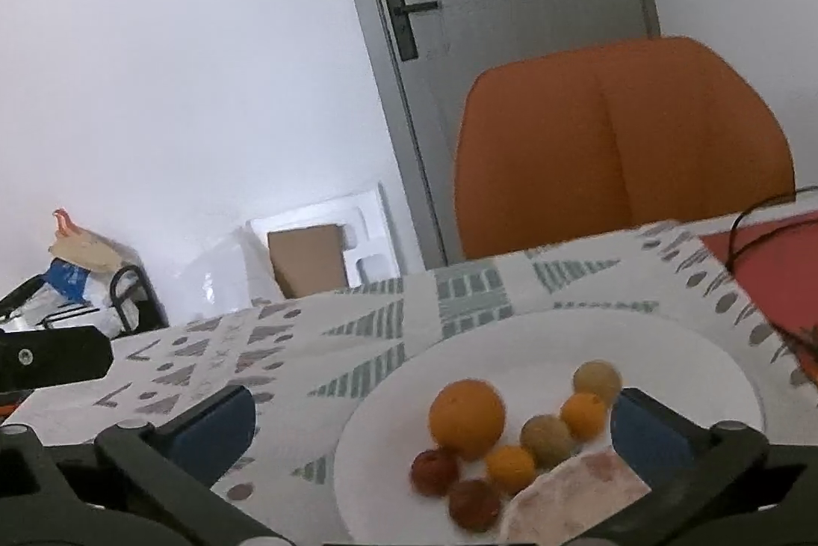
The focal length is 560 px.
**Identify the one closer to the camera: the orange at (x=465, y=419) or the white plate.**
The orange

**Does the orange at (x=465, y=419) stretch wider than 28 mm?**
Yes

**What's the length of the vector from the white plate at (x=532, y=355) to the orange at (x=465, y=419)?**
About 70 mm

